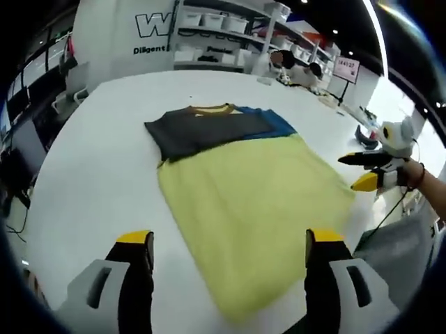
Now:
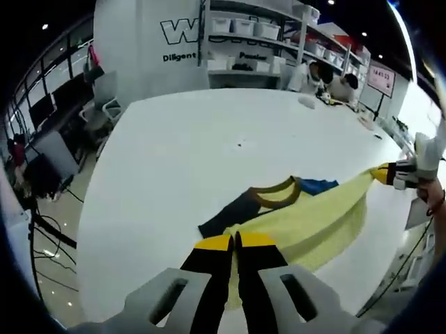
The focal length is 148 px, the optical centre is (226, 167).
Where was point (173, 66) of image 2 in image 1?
[143, 58]
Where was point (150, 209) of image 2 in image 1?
[105, 138]
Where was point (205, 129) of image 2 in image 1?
[163, 91]
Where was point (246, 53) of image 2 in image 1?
[213, 46]
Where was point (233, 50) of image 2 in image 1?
[201, 44]
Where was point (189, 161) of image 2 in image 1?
[144, 107]
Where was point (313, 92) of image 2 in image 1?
[275, 77]
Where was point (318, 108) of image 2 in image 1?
[274, 85]
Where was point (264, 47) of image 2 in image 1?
[232, 42]
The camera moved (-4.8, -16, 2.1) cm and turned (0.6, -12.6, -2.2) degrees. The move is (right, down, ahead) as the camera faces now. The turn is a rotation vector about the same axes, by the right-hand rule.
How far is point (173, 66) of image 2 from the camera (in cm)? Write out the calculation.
Match in image 1: (143, 58)
Lens distortion: too large to triangulate
Depth ≈ 183.1 cm
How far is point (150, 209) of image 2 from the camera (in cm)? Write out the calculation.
Match in image 1: (105, 138)
Lens distortion: too large to triangulate
Depth ≈ 27.4 cm
